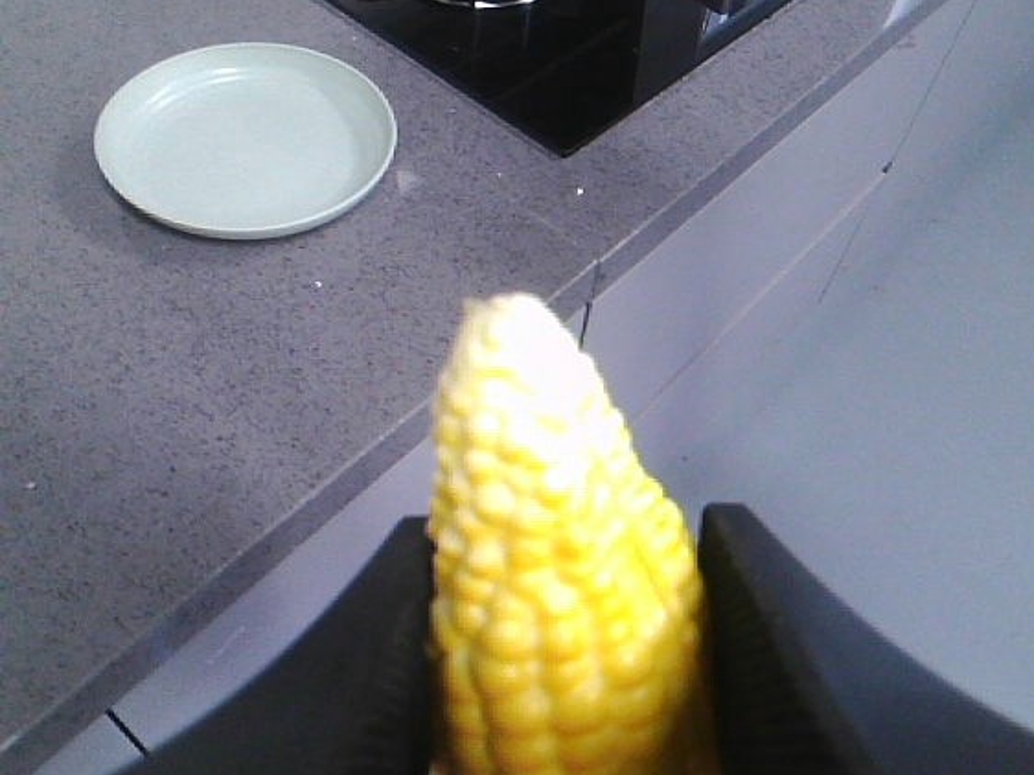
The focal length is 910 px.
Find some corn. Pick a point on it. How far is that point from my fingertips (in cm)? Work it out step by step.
Where the fingertips would meet: pixel (569, 569), depth ≈ 12.0 cm
Corn: pixel (565, 615), depth ≈ 9.8 cm
Ahead = object depth - fingertip depth = 9.8 - 12.0 = -2.2 cm
Right of the fingertips ≈ 0.0 cm
Down from the fingertips ≈ -0.1 cm
Distance = √(ahead² + right² + down²) = √((-2.2)² + 0.0² + (-0.1)²) = 2.2 cm
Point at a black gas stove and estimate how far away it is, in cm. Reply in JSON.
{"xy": [558, 32], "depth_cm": 80.3}
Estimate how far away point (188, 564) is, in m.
0.479
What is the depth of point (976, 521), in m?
1.441
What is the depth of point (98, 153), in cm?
61.8
